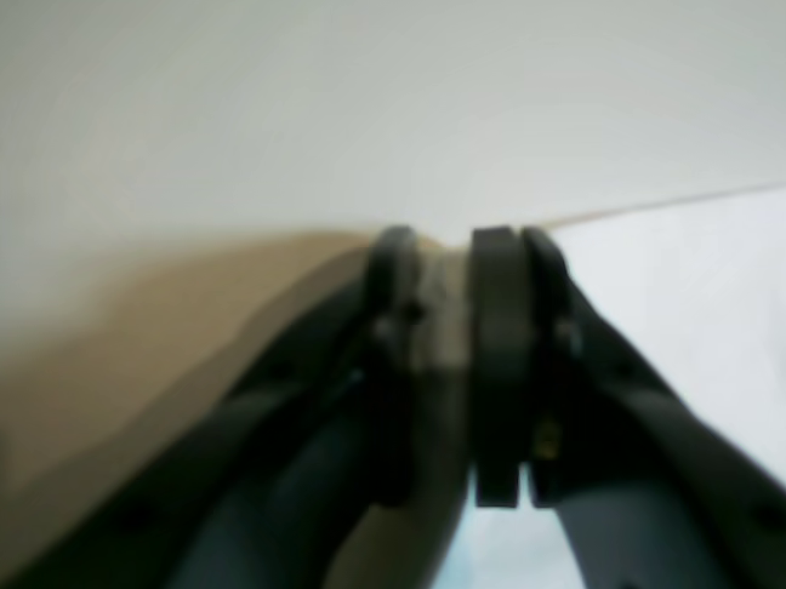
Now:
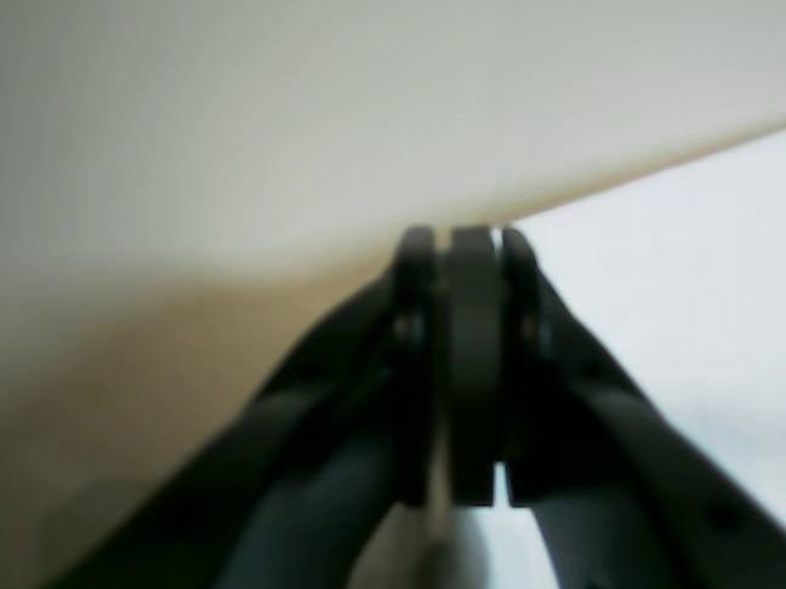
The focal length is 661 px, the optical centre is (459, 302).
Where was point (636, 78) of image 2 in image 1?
[563, 116]
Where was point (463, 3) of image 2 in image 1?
out of view
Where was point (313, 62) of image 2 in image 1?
[72, 2]
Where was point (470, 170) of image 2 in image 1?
[317, 214]
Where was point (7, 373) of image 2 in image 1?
out of view
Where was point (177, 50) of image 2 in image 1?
out of view
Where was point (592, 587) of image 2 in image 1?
on the gripper
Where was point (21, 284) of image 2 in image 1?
out of view
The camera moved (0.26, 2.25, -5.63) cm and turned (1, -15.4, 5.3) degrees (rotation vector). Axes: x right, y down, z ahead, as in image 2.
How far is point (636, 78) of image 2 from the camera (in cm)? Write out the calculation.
In image 1: (563, 116)
Lens distortion: small
With the camera's turn undone = (563, 116) rotated by (-1, 15.4, -5.3) degrees = (737, 96)
Shift in x = 737 - 636 = 101 px
Pixels from centre = 737 - 459 = 278 px
Depth = (focal length · move right - pixels from centre · move ahead) / shift = (661 · 0.26 - 278 · (-5.63)) / 101 = (171.86 - (-1565.14)) / 101 = 1737 / 101 = 17.2 cm
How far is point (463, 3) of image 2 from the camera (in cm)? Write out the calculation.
In image 1: out of view, so can't triangulate
Depth ≈ 17.7 cm
